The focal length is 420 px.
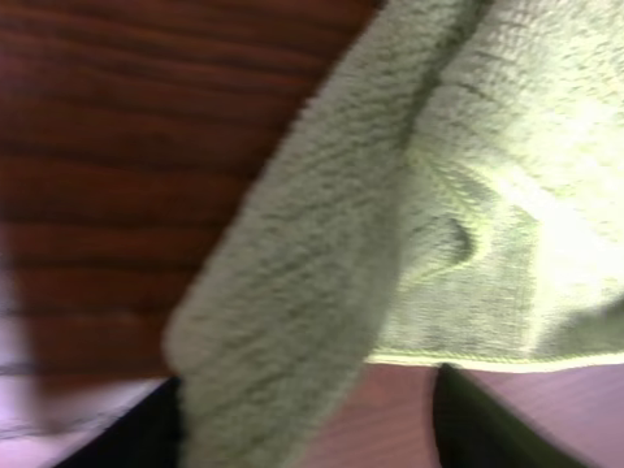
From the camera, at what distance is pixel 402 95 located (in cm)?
8.7

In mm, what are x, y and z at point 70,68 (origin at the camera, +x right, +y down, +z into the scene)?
(-46, -32, 80)

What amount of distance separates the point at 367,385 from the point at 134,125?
94 millimetres

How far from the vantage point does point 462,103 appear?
8.3 centimetres

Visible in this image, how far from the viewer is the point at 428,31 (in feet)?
0.281

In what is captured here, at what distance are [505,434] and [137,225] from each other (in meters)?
0.079

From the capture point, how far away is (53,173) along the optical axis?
3.25 inches

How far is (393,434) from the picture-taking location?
0.438 feet

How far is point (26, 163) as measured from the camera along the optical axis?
8.0 centimetres

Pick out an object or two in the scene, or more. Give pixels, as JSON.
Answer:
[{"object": "cloth", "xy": [514, 195]}]

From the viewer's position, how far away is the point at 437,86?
0.280ft

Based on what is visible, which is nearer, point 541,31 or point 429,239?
point 541,31

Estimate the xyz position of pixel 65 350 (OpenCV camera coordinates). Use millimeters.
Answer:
(-53, 25, 90)

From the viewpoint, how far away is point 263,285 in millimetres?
88

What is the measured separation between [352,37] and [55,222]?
0.256ft

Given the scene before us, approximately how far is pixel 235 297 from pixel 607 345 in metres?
0.134

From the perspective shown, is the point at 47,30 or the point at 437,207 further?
the point at 437,207
